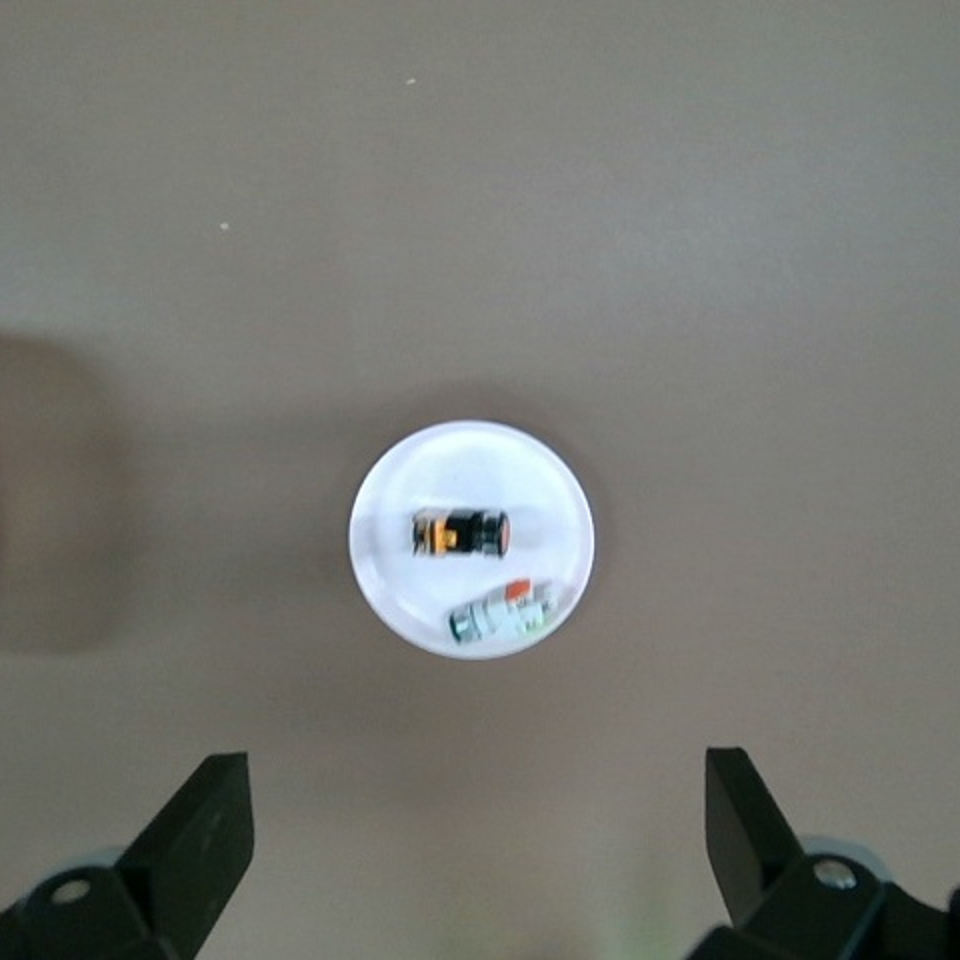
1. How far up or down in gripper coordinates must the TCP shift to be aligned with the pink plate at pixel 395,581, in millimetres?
Down by 67 mm
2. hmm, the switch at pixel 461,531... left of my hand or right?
Left
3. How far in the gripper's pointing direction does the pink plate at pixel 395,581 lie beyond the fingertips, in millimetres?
435 mm
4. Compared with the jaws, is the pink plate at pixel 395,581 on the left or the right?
Left
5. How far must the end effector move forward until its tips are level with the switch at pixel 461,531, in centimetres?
40.7 cm
